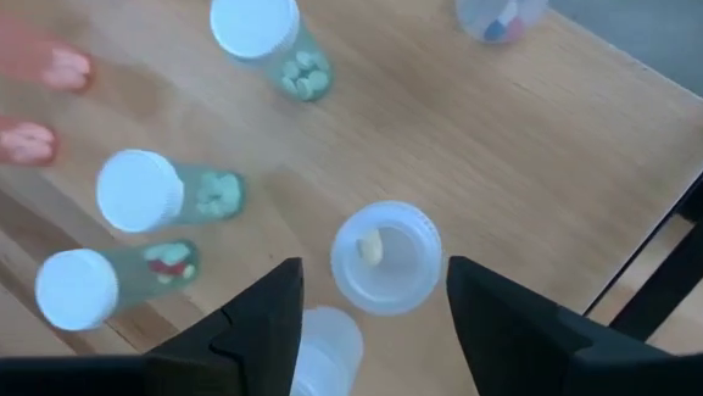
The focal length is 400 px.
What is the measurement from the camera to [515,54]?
0.162 metres

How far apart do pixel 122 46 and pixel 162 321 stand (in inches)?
9.82

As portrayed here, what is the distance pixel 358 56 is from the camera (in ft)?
0.565

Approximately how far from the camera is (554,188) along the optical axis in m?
0.160

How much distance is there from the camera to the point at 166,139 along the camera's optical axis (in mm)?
187

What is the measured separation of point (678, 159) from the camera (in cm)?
15.2

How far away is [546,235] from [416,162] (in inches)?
2.37

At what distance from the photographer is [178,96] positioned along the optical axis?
186mm

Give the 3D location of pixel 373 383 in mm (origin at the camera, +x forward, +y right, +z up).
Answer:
(172, 10, -81)

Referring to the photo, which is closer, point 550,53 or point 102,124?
point 550,53

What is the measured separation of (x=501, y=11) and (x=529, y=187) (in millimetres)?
67

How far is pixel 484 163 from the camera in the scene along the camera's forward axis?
0.539ft

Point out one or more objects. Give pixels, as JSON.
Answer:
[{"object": "upright clear bottle", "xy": [385, 256]}]

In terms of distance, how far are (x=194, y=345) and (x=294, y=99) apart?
0.135m

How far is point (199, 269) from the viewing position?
7.31 inches

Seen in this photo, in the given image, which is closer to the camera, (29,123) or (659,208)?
(659,208)

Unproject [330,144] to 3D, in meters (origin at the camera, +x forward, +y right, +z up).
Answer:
(0.174, -0.009, 0.023)

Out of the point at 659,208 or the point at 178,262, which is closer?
the point at 659,208
